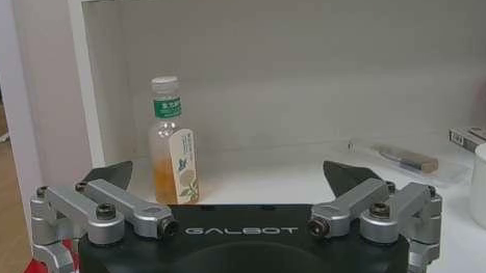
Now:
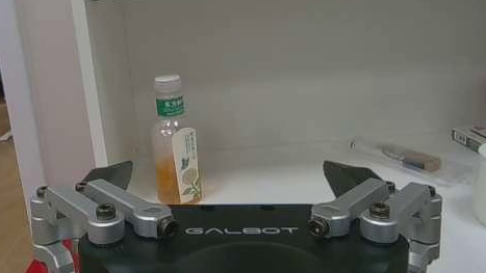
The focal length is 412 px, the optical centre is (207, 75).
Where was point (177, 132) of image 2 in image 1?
[174, 133]
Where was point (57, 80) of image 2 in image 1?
[55, 81]
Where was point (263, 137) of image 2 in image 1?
[261, 138]
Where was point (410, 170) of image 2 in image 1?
[407, 171]
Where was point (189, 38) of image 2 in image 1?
[187, 40]
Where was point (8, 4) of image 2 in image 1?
[6, 5]
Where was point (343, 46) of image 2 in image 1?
[341, 47]
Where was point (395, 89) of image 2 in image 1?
[393, 90]
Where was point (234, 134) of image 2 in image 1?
[232, 135]
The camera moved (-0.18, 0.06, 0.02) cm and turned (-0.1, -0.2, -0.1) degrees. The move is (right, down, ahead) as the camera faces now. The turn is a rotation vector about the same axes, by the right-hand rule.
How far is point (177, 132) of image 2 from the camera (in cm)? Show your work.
Match in image 1: (174, 133)
Lens distortion: small
With the camera's turn undone = (174, 133) rotated by (0.1, 0.2, 0.1) degrees = (175, 132)
Shift in x = 175 − 177 = -2 px, too small to triangulate
Depth ≈ 60.6 cm
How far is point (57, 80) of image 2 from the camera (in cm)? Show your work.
Match in image 1: (55, 81)
Lens distortion: small
With the camera's turn undone = (55, 81) rotated by (0.1, 0.2, 0.1) degrees = (57, 80)
Shift in x = 57 − 57 = 0 px, too small to triangulate
Depth ≈ 82.9 cm
